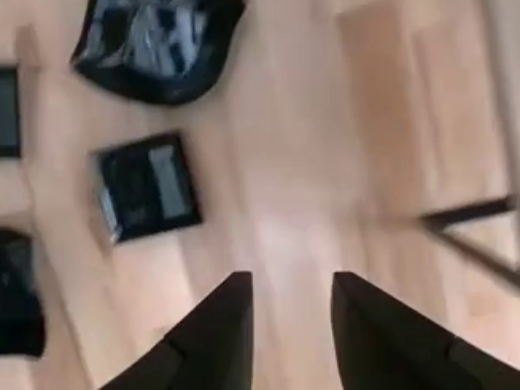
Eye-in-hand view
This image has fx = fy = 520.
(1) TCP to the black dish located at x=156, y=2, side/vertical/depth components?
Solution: left by 0.065 m; up by 0.059 m; forward by 0.225 m
